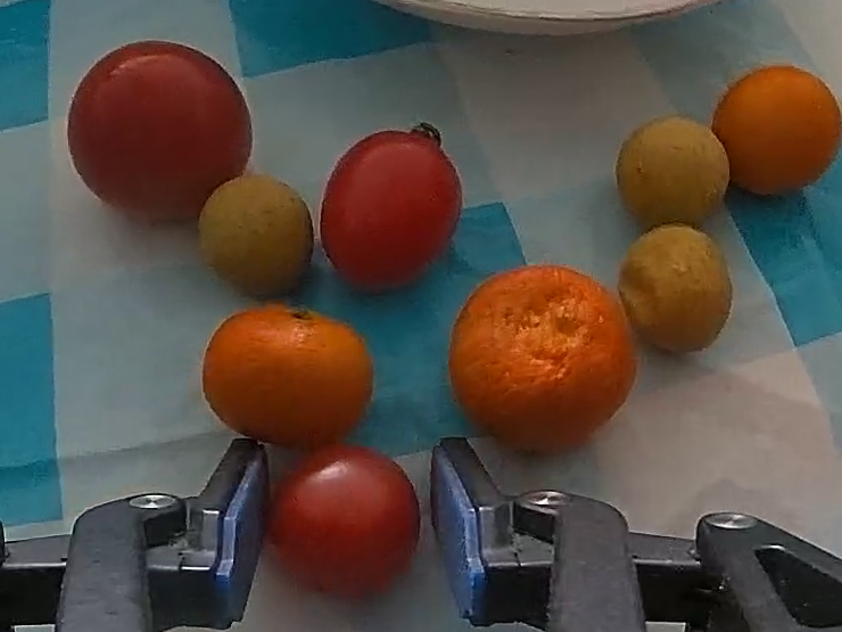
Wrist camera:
Query: If x-coordinates increased from the right edge toward the left edge, would the big red tomato at <159, 129> have a higher x-coordinate than the small red tomato at <347, 533>?
Result: yes
Query: After a horizontal flip of the picture, would the small red tomato at <347, 533> sit further to the left or right than the big red tomato at <159, 129>?
Result: left
